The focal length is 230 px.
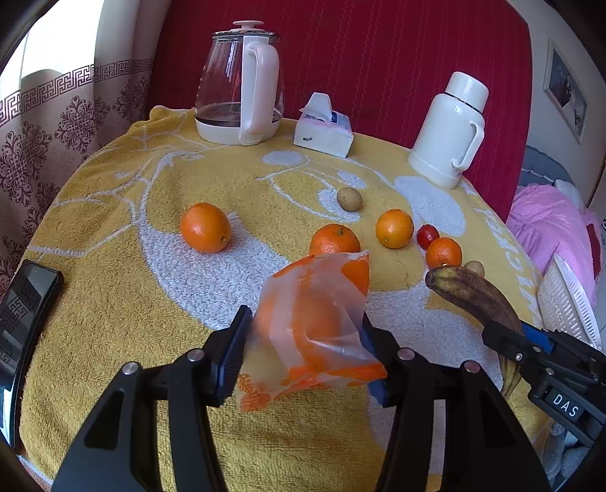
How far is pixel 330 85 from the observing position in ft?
2.090

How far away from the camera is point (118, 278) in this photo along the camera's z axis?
13.4 centimetres

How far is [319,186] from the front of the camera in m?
0.265

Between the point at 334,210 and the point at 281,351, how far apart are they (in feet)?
0.620

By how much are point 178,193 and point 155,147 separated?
0.498 ft

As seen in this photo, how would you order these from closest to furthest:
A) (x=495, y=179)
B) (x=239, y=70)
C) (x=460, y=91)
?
(x=239, y=70), (x=460, y=91), (x=495, y=179)

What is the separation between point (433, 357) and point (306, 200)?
0.647 feet

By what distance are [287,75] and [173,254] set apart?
734 mm

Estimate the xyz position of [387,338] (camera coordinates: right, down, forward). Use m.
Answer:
(0.036, 0.037, 0.088)

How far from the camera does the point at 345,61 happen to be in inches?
23.18

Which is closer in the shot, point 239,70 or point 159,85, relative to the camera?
point 239,70

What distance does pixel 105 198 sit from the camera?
185 mm

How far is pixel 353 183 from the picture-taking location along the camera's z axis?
0.928ft

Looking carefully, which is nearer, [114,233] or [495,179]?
[114,233]

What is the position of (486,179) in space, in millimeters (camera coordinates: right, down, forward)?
(867, -331, 793)

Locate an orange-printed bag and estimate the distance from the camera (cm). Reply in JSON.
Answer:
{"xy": [314, 322], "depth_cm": 8.5}

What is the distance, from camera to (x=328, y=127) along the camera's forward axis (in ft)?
1.081

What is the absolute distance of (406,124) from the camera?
0.711 m
